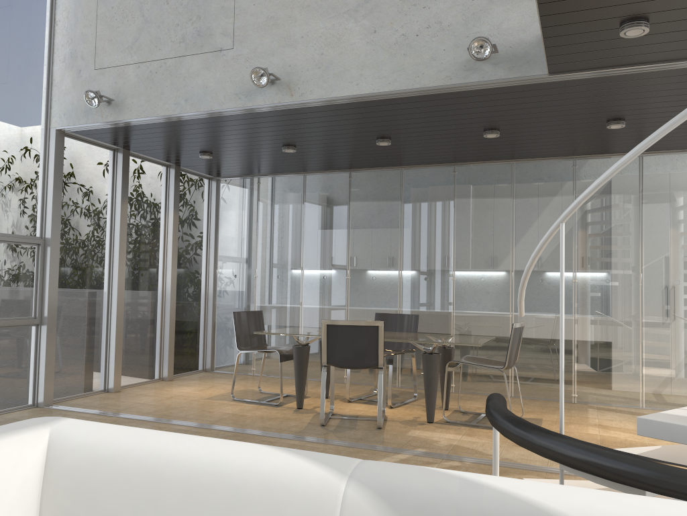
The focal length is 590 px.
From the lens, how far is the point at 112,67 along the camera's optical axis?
5569 millimetres

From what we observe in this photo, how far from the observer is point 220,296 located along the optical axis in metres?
8.25

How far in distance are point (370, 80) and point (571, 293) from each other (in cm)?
346

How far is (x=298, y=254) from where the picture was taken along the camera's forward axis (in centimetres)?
784

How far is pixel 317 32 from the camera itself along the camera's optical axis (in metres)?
4.78

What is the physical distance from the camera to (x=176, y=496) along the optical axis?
5.68ft

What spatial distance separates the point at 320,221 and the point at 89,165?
2.82 meters

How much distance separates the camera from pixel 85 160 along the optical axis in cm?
629

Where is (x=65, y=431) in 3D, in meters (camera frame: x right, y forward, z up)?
(-0.94, 2.01, -0.58)

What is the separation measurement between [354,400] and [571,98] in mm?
3632

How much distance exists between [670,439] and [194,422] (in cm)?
415

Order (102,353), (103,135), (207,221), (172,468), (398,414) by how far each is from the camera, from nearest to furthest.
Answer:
1. (172,468)
2. (398,414)
3. (103,135)
4. (102,353)
5. (207,221)

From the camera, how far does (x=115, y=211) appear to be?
6638 mm

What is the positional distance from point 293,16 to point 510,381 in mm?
4506

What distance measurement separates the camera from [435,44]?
4.41 m

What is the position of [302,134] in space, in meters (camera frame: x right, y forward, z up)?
(-0.40, 5.83, 1.21)

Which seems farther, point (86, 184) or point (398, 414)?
point (86, 184)

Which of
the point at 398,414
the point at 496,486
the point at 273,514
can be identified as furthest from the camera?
the point at 398,414

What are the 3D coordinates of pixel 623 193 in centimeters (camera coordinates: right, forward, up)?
(302, 641, 69)

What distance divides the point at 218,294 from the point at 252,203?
53.3 inches

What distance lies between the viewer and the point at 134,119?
5439 millimetres

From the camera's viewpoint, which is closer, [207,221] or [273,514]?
[273,514]
